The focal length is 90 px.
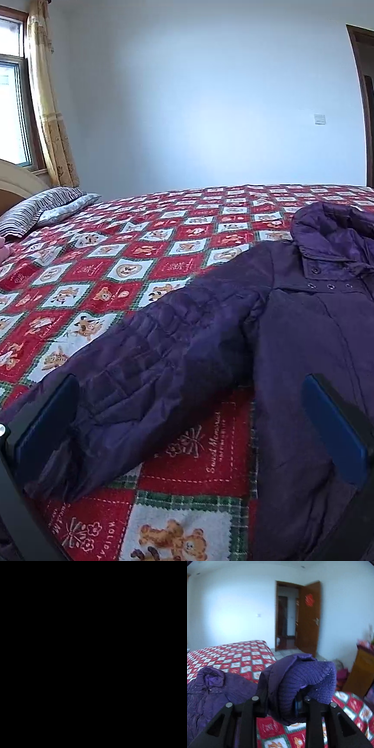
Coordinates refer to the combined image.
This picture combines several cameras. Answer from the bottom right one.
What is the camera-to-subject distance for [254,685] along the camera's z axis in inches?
17.20

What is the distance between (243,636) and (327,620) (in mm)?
2052

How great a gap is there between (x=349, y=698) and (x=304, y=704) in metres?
0.479

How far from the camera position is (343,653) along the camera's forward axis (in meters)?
1.364

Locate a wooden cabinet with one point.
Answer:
(369,670)

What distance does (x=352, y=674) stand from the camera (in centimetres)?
72.4

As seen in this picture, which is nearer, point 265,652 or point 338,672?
point 265,652

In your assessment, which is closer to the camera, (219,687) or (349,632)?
(219,687)

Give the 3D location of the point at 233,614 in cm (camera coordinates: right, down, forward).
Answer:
(-115.0, -102.0, 180.8)

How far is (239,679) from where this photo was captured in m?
0.457

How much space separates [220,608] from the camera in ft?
5.244

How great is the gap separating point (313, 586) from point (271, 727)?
2.477m

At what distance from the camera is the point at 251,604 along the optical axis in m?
1.867

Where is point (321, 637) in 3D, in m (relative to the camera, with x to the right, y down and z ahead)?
(0.974, -0.415, 1.892)

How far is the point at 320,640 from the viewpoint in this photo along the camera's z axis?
196.0cm

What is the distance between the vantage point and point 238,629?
1.999 m

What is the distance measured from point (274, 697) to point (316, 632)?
2126mm

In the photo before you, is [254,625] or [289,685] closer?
[289,685]
